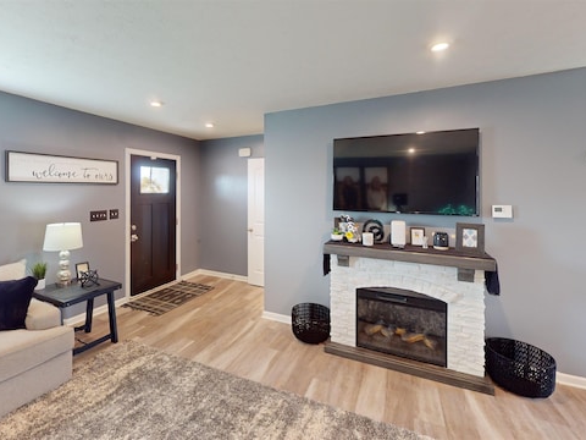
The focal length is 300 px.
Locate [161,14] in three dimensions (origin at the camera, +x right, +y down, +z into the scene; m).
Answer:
(-0.73, -1.13, 1.55)

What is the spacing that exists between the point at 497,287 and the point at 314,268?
1624 millimetres

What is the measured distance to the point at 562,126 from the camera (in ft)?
8.59

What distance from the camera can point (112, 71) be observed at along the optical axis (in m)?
2.23

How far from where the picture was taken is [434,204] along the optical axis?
2.85 metres

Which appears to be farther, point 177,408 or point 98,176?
point 98,176

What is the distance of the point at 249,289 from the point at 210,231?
4.38 feet

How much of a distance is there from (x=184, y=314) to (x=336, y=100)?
3105 millimetres

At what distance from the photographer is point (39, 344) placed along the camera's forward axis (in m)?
1.99

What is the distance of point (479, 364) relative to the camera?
2600 mm

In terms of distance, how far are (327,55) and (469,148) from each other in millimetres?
1501

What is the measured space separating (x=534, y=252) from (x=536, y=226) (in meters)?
0.21

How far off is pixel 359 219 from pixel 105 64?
264cm

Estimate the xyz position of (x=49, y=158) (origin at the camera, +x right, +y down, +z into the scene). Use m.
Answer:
(-2.66, -0.67, 2.93)

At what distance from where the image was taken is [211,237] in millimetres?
5329

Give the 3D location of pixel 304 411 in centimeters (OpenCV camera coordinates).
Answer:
(7, 136, 213)

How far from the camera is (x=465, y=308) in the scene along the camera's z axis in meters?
2.65

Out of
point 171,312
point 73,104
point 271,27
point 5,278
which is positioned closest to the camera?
point 271,27

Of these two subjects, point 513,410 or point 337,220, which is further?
point 337,220

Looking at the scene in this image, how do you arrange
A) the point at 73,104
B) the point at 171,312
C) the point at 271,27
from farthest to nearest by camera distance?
the point at 171,312 → the point at 73,104 → the point at 271,27

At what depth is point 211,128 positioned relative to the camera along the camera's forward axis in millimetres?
4329

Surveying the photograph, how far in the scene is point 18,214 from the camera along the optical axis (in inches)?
106

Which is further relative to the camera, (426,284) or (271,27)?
(426,284)
